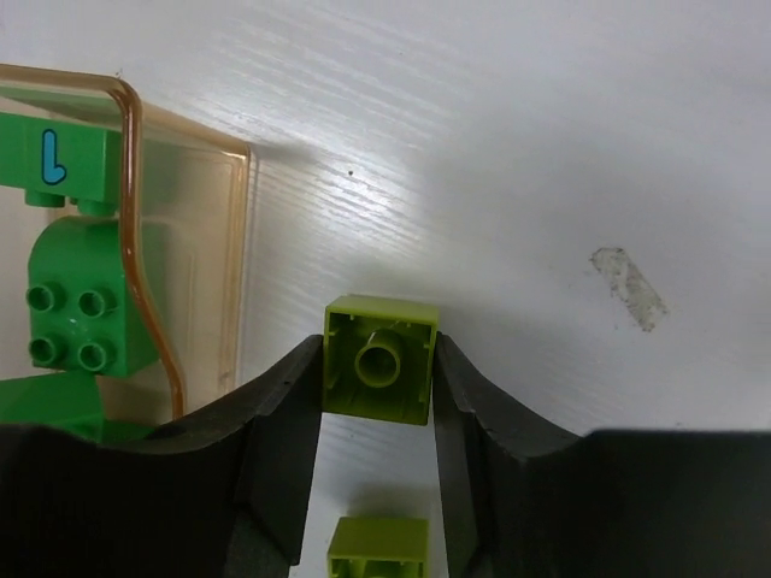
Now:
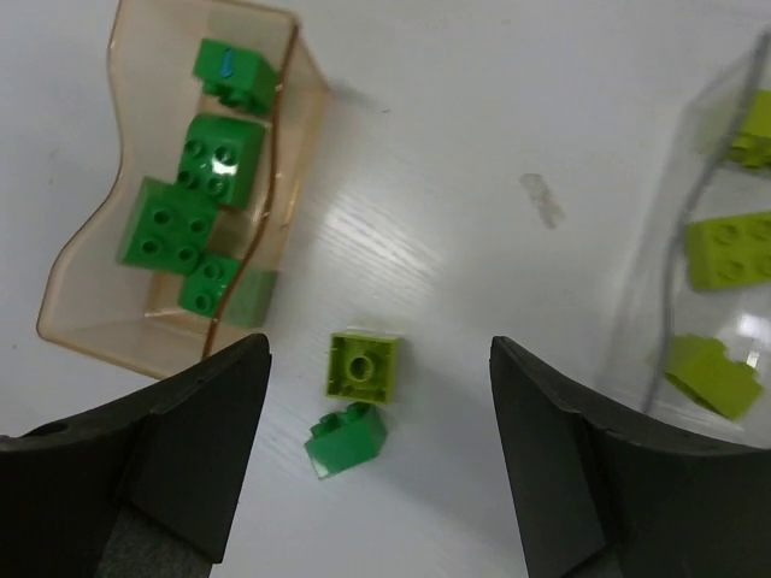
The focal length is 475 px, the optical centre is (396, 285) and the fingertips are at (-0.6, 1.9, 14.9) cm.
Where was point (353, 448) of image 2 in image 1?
out of view
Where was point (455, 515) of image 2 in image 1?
out of view
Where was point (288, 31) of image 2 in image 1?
[118, 107]
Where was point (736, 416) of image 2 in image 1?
out of view
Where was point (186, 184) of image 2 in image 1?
[47, 361]
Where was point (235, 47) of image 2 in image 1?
[58, 125]
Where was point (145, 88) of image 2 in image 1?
out of view
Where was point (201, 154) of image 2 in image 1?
[60, 306]
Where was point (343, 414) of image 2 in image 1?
out of view
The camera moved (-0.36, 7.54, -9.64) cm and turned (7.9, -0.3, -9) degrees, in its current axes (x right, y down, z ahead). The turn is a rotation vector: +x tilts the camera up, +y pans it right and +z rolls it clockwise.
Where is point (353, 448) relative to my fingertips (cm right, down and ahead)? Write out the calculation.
Match in image 1: out of view, so can't triangulate
Depth by eye: about 22.1 cm
Right of the camera = (x - centre x) * depth / focal length = (353 - 396) * 22.1 / 475 = -2.0 cm
Down from the camera = (y - centre y) * depth / focal length = (448 - 285) * 22.1 / 475 = 7.6 cm
Offset = (right, down, depth) - fingertips = (-2.0, 7.6, 22.1) - (-0.6, 1.9, 14.9) = (-1.4, 5.7, 7.2) cm
Between the fingers? no
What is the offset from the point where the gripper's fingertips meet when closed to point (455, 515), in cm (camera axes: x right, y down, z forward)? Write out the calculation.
Match in image 1: out of view, so can't triangulate
Depth by eye: about 24.5 cm
Right of the camera = (x - centre x) * depth / focal length = (455 - 396) * 24.5 / 475 = 3.0 cm
Down from the camera = (y - centre y) * depth / focal length = (515 - 285) * 24.5 / 475 = 11.9 cm
Offset = (right, down, depth) - fingertips = (3.0, 11.9, 24.5) - (-0.6, 1.9, 14.9) = (3.6, 10.0, 9.6) cm
Between the fingers? no
